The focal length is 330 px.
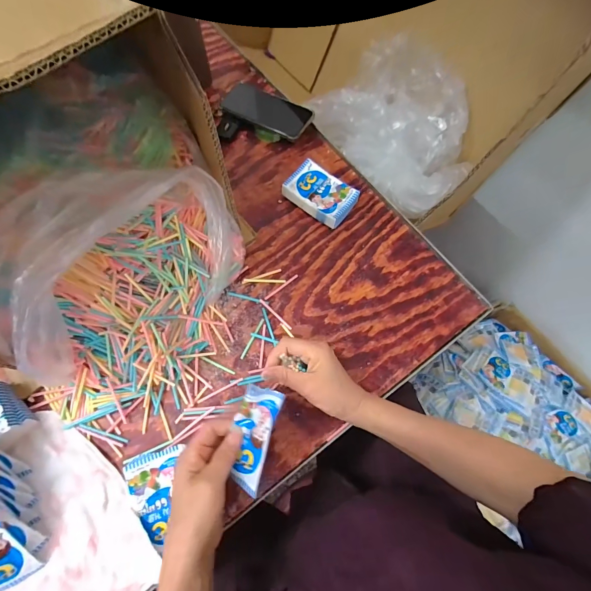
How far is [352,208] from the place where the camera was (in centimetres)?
53.4

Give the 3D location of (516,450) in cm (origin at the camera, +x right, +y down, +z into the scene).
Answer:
(21.8, 15.3, 32.6)

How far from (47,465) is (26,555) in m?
0.086

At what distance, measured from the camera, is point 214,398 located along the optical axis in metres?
0.426

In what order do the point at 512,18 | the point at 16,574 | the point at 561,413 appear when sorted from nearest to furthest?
the point at 16,574
the point at 512,18
the point at 561,413

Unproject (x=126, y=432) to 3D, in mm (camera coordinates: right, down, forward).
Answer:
(-210, 170, 411)

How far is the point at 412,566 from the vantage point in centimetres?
22.6

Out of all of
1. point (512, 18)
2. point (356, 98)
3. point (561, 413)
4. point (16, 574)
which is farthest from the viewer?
point (561, 413)

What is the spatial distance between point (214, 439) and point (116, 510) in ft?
0.510

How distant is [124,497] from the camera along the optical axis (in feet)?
1.269

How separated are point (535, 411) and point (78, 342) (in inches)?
36.56

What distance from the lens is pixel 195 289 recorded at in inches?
17.75

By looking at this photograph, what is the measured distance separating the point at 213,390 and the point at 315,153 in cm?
43.2

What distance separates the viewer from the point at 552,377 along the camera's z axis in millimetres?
825

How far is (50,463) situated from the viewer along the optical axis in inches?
15.50

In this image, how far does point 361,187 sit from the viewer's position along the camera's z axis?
561mm

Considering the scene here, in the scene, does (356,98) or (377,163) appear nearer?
(377,163)

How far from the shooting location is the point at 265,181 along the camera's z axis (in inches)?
21.91

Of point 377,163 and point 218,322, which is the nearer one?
point 218,322

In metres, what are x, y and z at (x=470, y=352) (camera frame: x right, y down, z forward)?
(0.444, 0.145, 0.838)

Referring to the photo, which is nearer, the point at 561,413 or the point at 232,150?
the point at 232,150

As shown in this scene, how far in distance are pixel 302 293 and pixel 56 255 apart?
296 millimetres

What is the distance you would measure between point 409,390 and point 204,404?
1.175 feet
